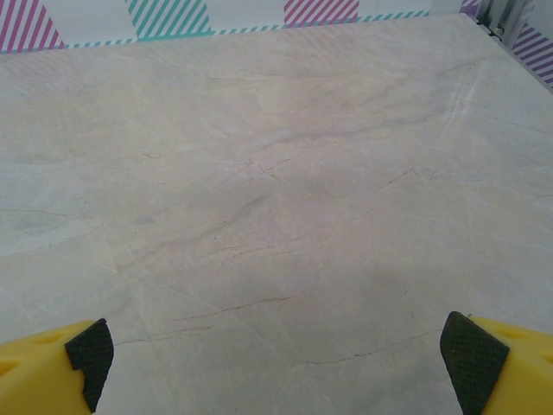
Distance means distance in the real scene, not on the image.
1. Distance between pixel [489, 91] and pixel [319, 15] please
21.4 centimeters
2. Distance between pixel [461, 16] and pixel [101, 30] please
40.7 centimeters
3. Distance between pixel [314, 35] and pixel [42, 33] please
30.9 centimeters
